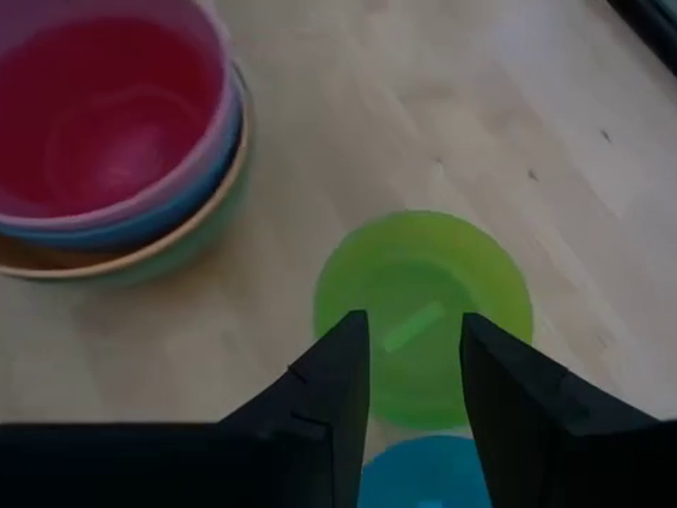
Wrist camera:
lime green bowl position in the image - (422, 295)
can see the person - No.
